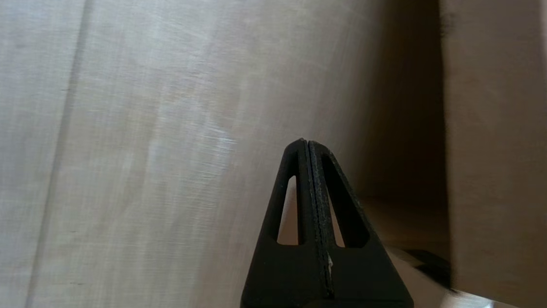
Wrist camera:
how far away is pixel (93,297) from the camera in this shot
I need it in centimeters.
Around 22 centimeters
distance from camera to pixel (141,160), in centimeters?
Around 22 centimeters
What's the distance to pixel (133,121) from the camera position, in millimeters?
Around 213 millimeters
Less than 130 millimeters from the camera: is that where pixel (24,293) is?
No
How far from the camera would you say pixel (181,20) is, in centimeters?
Around 22 centimeters
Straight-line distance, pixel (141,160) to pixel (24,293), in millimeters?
Around 110 millimeters
